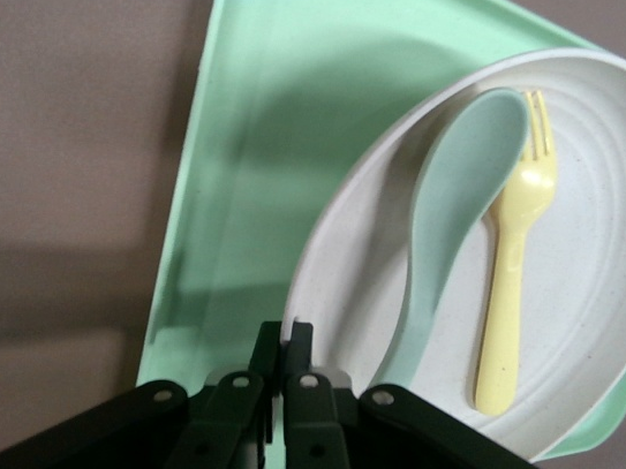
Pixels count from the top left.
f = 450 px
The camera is 0.167 m above the table.
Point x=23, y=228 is 0.000 m above the table.
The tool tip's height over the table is 0.038 m.
